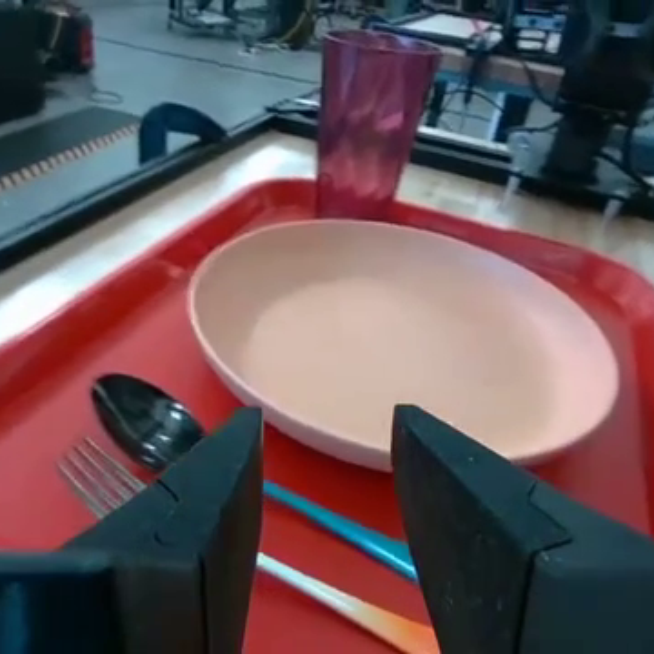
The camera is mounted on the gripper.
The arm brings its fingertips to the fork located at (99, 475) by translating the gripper 9.6 cm to the left, 10.0 cm down and 13.7 cm forward.
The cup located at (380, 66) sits 36.3 cm from the gripper's fingertips.
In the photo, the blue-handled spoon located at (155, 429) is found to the left of the gripper.
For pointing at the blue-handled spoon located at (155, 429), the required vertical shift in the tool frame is down.
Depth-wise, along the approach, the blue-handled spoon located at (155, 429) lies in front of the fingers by 14.5 cm.
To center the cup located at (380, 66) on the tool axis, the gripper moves 5.7 cm to the right and 9.0 cm up.
